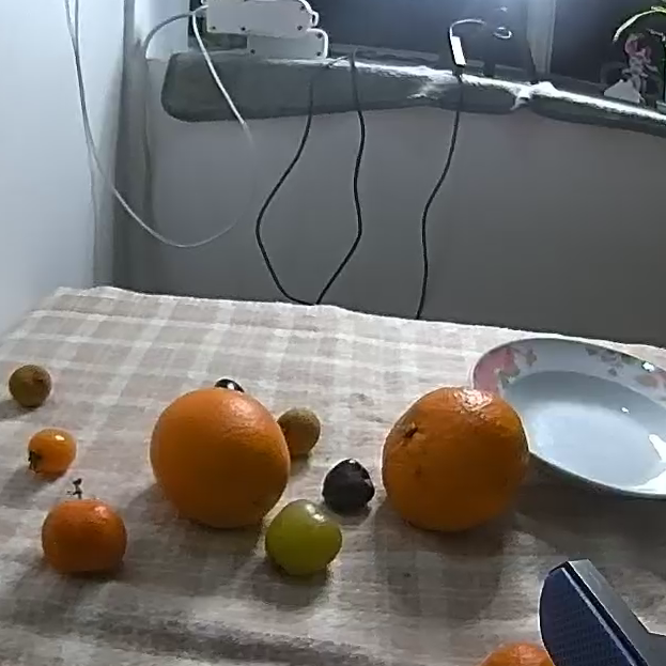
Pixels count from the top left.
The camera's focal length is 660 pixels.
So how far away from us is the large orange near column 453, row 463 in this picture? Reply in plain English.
The depth is 290 millimeters.
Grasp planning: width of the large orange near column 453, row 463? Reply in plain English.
I'd say 69 millimeters.
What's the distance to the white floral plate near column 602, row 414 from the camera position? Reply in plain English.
About 405 millimeters from the camera.
